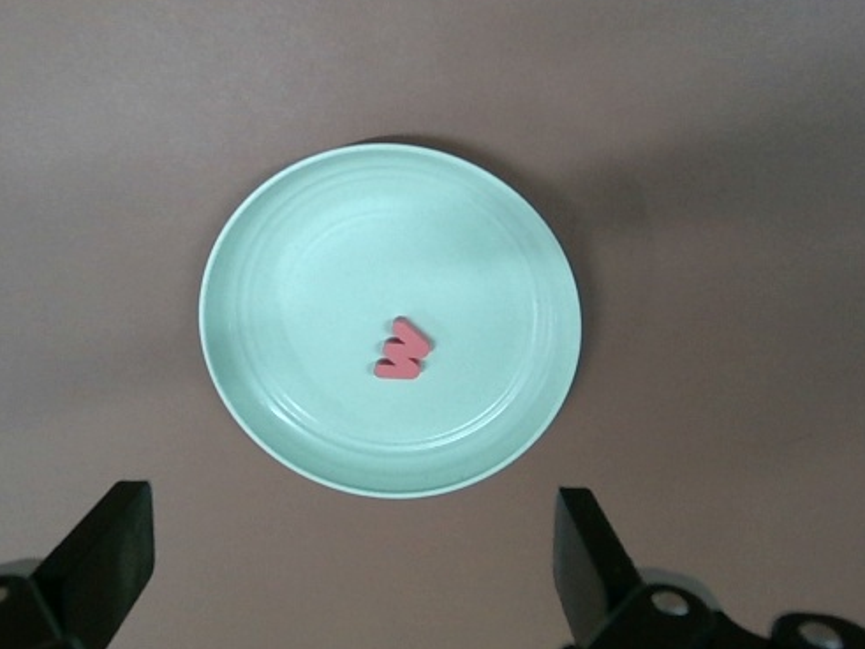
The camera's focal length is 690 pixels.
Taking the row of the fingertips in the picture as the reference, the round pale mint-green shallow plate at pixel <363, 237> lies above it.
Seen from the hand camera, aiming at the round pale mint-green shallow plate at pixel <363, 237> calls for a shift up.
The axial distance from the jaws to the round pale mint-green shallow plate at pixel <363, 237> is 203 millimeters.
